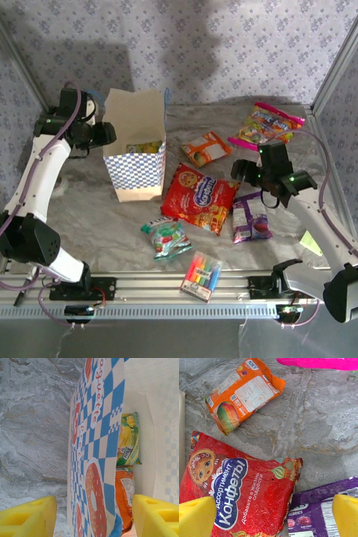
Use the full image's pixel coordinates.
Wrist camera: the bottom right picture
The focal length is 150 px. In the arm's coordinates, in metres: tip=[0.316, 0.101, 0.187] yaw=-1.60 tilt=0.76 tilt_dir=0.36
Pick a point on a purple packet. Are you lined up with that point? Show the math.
Purple packet: pixel (328, 510)
Spot straight below the gripper: (306, 491)
Error right in the image ≈ 0.030 m
Error up in the image ≈ -0.026 m
Image right, in the arm's axes = (cos(yaw), sin(yaw)) = (cos(-1.60), sin(-1.60)) = (-0.029, -1.000)
Image up, in the arm's axes = (-sin(yaw), cos(yaw)) = (1.000, -0.029)
Move = error right × image right + error up × image up = 0.030 × (-0.029, -1.000) + (-0.026) × (1.000, -0.029) = (-0.027, -0.029) m
Goal = tip + move = (0.316, 0.101) + (-0.027, -0.029) = (0.289, 0.072) m
Distance to move = √((-0.027)² + (-0.029)²) = 0.040 m
Lined up (within 0.02 m)? 0.040 ≥ 0.02, so no
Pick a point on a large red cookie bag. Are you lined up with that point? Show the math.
Large red cookie bag: pixel (238, 496)
Spot straight below the gripper: (306, 491)
Error right in the image ≈ -0.102 m
Error up in the image ≈ -0.006 m
Image right, in the arm's axes = (cos(yaw), sin(yaw)) = (cos(-1.60), sin(-1.60)) = (-0.029, -1.000)
Image up, in the arm's axes = (-sin(yaw), cos(yaw)) = (1.000, -0.029)
Move = error right × image right + error up × image up = -0.102 × (-0.029, -1.000) + (-0.006) × (1.000, -0.029) = (-0.003, 0.102) m
Goal = tip + move = (0.316, 0.101) + (-0.003, 0.102) = (0.313, 0.203) m
Distance to move = √((-0.003)² + 0.102²) = 0.102 m
Lined up (within 0.02 m)? 0.102 ≥ 0.02, so no
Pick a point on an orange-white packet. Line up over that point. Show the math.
Orange-white packet: pixel (242, 393)
Spot straight below the gripper: (306, 491)
Error right in the image ≈ -0.109 m
Error up in the image ≈ 0.189 m
Image right, in the arm's axes = (cos(yaw), sin(yaw)) = (cos(-1.60), sin(-1.60)) = (-0.029, -1.000)
Image up, in the arm's axes = (-sin(yaw), cos(yaw)) = (1.000, -0.029)
Move = error right × image right + error up × image up = -0.109 × (-0.029, -1.000) + 0.189 × (1.000, -0.029) = (0.192, 0.104) m
Goal = tip + move = (0.316, 0.101) + (0.192, 0.104) = (0.508, 0.205) m
Distance to move = √(0.192² + 0.104²) = 0.218 m
Lined up already (within 0.02 m)? 0.218 ≥ 0.02, so no
